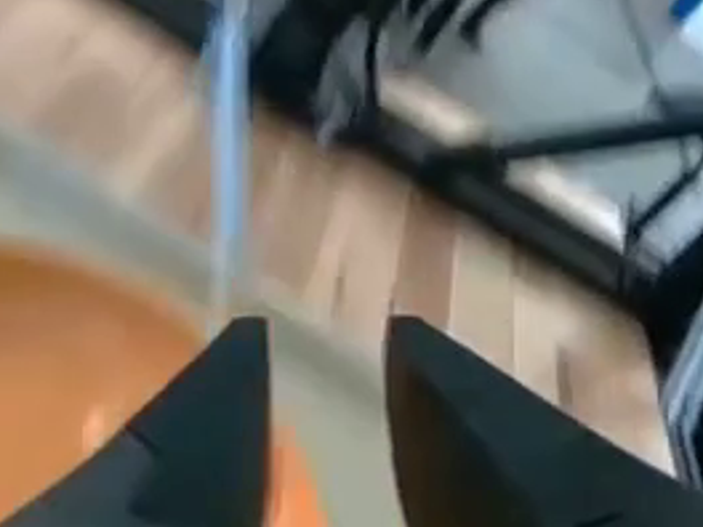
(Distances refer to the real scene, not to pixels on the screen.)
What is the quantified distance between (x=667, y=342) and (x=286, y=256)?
0.351 meters

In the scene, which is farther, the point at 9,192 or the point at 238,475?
the point at 9,192

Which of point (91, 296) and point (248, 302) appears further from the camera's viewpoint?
point (248, 302)

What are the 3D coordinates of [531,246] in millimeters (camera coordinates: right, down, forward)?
(139, -15, 703)

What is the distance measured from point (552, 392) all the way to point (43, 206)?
34.9 cm

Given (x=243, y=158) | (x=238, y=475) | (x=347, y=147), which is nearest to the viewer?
(x=238, y=475)

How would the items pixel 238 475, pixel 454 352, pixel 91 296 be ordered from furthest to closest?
pixel 91 296 > pixel 454 352 > pixel 238 475

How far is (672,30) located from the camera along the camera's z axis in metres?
4.447

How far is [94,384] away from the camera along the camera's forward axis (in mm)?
371

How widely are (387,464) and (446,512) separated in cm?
37.8

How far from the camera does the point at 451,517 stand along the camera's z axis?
82mm

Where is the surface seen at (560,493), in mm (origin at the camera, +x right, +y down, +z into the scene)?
(15, 17, 67)

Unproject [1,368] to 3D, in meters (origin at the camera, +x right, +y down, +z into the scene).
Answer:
(-0.147, 0.044, 0.351)

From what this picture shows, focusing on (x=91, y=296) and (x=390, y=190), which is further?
(x=390, y=190)

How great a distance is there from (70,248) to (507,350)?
30.4cm

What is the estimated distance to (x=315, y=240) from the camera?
565 mm

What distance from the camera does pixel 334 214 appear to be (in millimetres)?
597

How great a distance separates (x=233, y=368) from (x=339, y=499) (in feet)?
1.135

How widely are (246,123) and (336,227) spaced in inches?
4.14

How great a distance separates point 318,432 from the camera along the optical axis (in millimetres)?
442

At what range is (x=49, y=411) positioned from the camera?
0.352 m

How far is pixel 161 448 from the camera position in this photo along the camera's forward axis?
69mm

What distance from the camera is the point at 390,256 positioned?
60.1cm
